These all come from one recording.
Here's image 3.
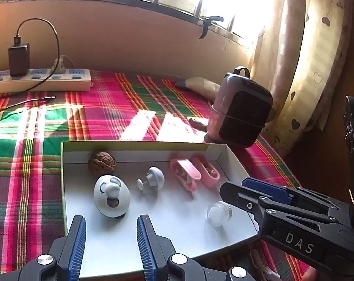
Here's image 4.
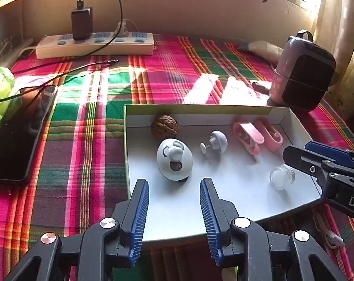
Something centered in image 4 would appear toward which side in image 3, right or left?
left
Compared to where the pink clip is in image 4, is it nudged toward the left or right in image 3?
left
